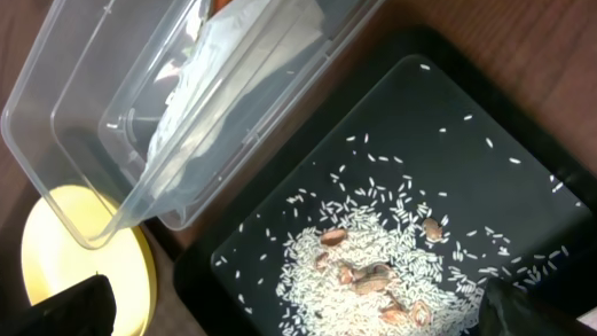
distance camera the spot at <563, 15>
A: 4.9 cm B: 2.3 cm C: 22.1 cm D: 10.4 cm
Answer: C
depth check: the spot at <151, 236> vs the spot at <338, 34>, which is farther
A: the spot at <151, 236> B: the spot at <338, 34>
Answer: A
Looking at this photo, what's the depth of the spot at <342, 328>?
A: 113.1 cm B: 28.6 cm C: 56.8 cm
Answer: B
